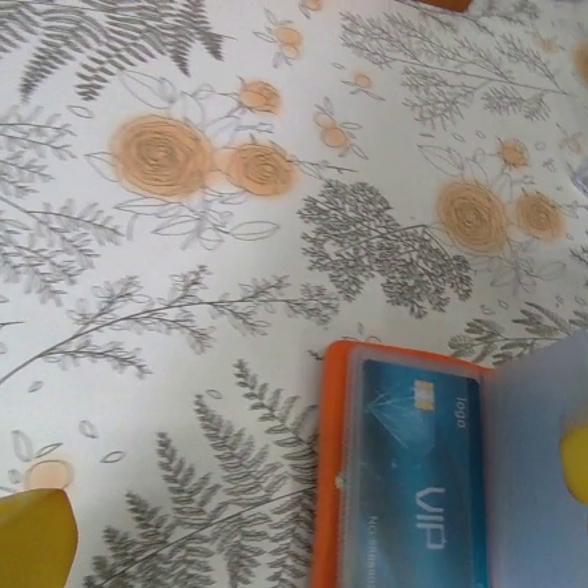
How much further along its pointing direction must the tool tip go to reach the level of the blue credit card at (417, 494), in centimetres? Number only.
6.8
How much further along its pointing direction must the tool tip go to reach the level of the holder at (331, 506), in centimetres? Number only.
6.2
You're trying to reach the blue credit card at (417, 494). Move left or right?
right
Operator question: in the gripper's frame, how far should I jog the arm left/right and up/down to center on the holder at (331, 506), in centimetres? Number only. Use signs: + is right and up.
0.2, -6.3
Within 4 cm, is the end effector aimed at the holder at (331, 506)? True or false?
False
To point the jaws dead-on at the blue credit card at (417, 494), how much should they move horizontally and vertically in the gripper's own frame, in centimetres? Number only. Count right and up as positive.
3.2, -6.3
